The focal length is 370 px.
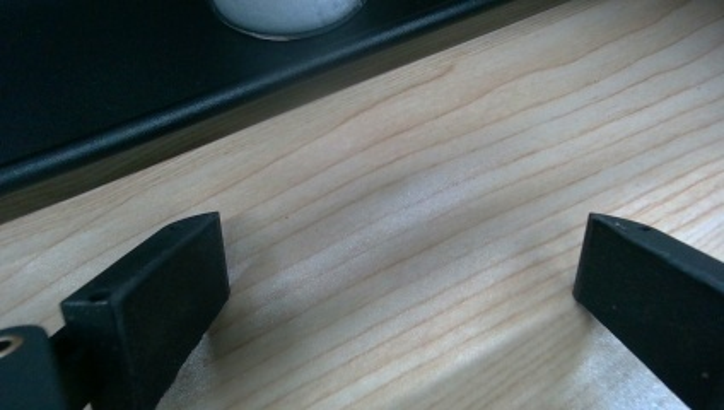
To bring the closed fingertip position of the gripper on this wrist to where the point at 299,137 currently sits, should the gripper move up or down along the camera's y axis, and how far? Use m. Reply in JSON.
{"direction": "up", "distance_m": 0.025}

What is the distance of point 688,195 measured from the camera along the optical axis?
3.57 inches

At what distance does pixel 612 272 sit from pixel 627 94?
0.216 ft

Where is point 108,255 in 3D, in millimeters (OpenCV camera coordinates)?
(-58, 11, 84)

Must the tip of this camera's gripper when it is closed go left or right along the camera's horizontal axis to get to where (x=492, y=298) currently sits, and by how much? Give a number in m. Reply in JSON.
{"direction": "right", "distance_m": 0.019}

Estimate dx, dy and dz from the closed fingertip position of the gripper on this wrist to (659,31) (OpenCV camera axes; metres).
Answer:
(0.083, -0.062, 0.001)

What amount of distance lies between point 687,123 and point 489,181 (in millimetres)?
60

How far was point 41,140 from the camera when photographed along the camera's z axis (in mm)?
89

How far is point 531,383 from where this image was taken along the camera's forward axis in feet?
0.24

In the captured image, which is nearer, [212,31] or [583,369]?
[583,369]

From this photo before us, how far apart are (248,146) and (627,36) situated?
0.12 meters

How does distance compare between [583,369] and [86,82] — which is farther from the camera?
[86,82]

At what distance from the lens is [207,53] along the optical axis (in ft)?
0.32

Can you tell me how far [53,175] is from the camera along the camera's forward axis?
0.08 meters

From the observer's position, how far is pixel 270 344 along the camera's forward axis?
77 millimetres

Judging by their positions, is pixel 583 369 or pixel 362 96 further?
pixel 362 96

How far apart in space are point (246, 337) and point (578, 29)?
0.423 feet

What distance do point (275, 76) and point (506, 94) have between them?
0.207 ft

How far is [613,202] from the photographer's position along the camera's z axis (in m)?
0.09

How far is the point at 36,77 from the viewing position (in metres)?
0.10

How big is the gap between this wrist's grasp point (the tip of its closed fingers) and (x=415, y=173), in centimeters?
2.6

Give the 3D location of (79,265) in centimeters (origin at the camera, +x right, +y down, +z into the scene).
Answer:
(-6.5, 1.4, 8.4)

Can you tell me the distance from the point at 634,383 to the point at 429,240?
49mm

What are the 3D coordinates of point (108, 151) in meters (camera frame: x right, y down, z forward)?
(-0.056, -0.012, 0.081)

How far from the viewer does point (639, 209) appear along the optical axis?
89 mm
